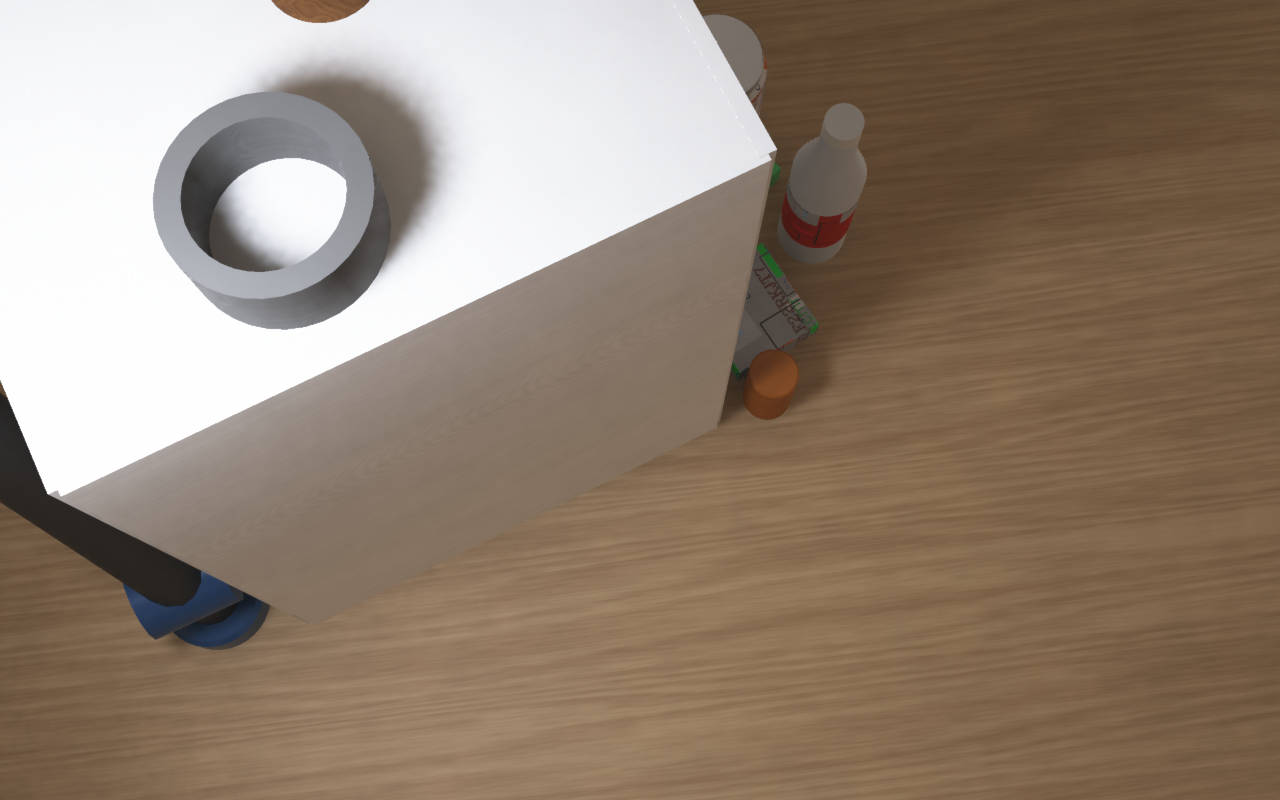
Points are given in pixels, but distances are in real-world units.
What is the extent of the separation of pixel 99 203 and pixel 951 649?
796 millimetres

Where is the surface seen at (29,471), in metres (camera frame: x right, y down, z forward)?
(-0.347, 0.041, 0.873)

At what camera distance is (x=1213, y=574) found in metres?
1.285

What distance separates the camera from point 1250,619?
1.276 m

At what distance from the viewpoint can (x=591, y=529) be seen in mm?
1296

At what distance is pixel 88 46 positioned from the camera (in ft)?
2.539

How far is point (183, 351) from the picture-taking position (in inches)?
28.90

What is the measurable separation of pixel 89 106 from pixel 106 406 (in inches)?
6.14

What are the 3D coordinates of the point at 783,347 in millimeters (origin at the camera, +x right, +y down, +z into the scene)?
(123, -45, 1310)

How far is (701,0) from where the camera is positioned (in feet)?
4.650

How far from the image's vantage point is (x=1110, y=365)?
1.330 meters

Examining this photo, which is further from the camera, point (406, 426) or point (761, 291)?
point (761, 291)

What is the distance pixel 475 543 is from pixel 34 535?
1.227 ft

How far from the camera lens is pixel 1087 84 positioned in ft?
4.580

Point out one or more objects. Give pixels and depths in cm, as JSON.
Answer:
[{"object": "bottle", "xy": [824, 188], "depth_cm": 120.4}]

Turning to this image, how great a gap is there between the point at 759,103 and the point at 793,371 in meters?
0.230

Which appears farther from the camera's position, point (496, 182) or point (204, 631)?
point (204, 631)

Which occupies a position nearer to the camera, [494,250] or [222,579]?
[494,250]
